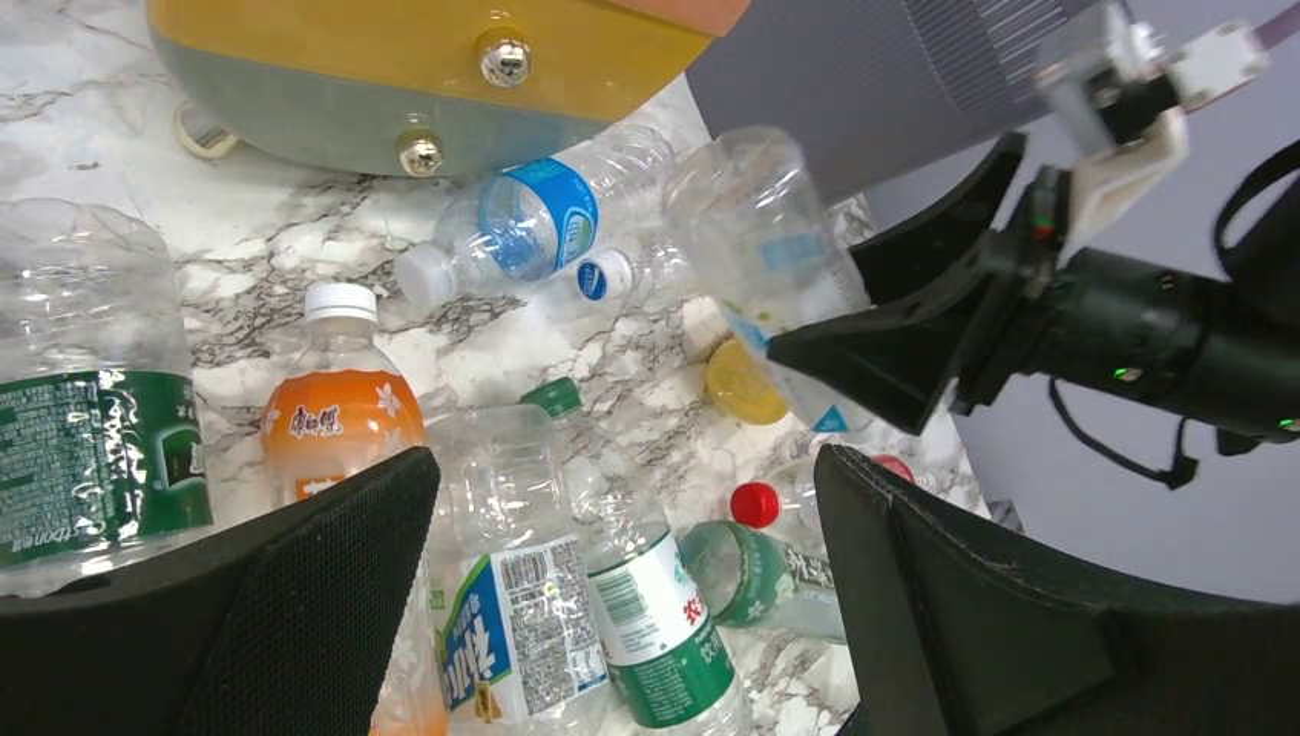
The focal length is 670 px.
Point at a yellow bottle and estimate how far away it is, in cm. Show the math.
Position in the image: (742, 391)
Edges: (712, 354), (769, 423)
Size in pixels = sqrt((769 - 712)^2 + (423 - 354)^2) = 89 px
True size ≈ 6.7 cm
Depth = focal length * true size / size in pixels = 670 * 6.7 / 89 = 50.4 cm
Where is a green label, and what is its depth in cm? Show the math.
Position in the image: (101, 443)
Edges: (82, 373), (107, 546)
Size in pixels = sqrt((107 - 82)^2 + (546 - 373)^2) = 175 px
True size ≈ 5.5 cm
Depth = focal length * true size / size in pixels = 670 * 5.5 / 175 = 21.1 cm
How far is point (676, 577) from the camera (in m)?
0.356
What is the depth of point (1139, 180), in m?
0.222
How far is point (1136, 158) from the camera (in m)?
0.218
